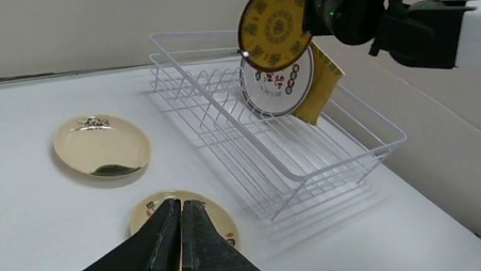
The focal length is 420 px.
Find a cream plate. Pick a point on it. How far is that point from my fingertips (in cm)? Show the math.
Where the fingertips would meet: pixel (180, 206), depth ≈ 14.9 cm
Cream plate: pixel (104, 146), depth ≈ 67.0 cm
Forward = object depth - fingertip depth = 67.0 - 14.9 = 52.1 cm
Right of the fingertips ≈ -14.2 cm
Down from the fingertips ≈ -3.9 cm
Total distance = √(forward² + right² + down²) = √(52.1² + (-14.2)² + (-3.9)²) = 54.1 cm
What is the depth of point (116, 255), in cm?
9.2
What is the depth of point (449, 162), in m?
0.810
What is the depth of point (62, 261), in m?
0.497
